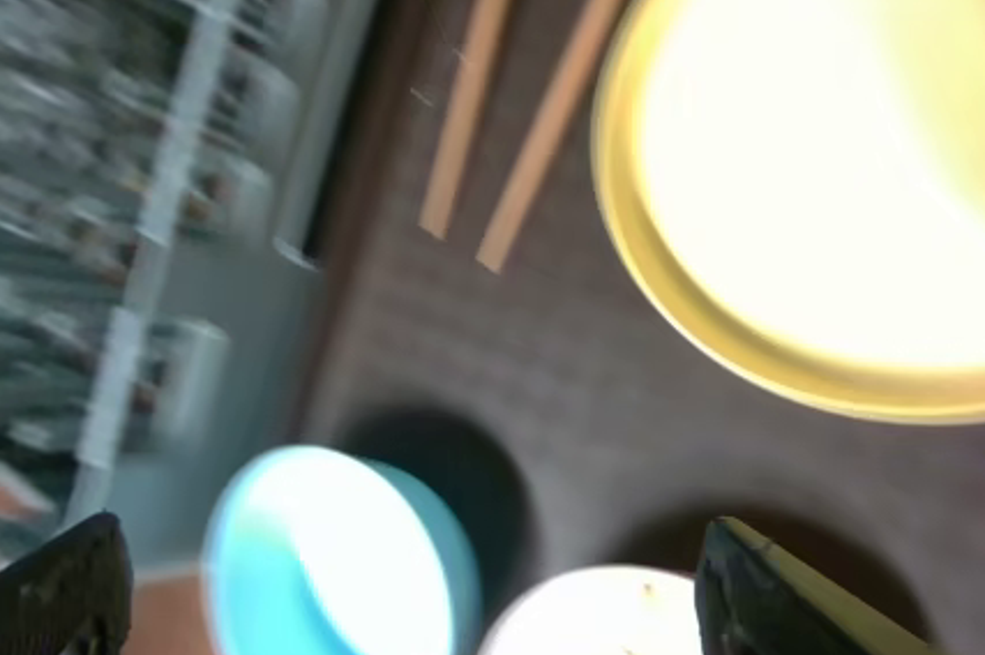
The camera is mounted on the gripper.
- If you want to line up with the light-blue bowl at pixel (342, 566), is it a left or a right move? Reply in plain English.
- That's left.
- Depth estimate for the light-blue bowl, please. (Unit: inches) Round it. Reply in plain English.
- Roughly 13 in from the viewpoint.
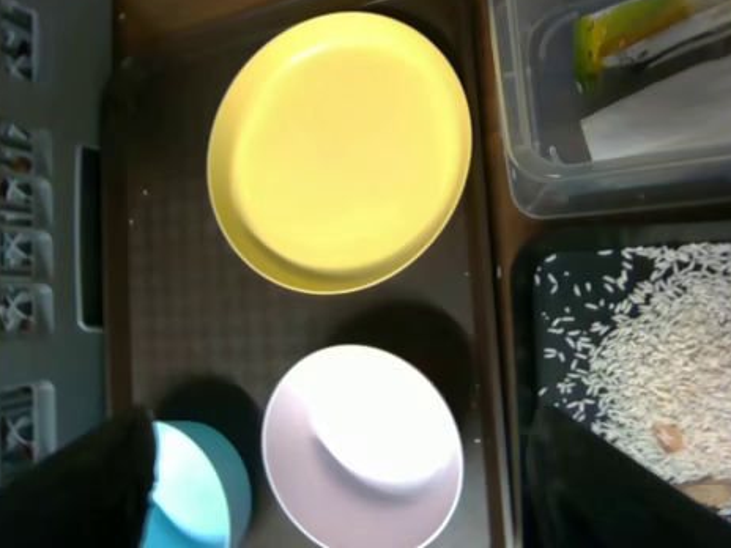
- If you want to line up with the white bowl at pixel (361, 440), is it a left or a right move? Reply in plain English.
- That's right.
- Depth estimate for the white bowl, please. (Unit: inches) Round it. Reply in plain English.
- Roughly 13 in from the viewpoint.
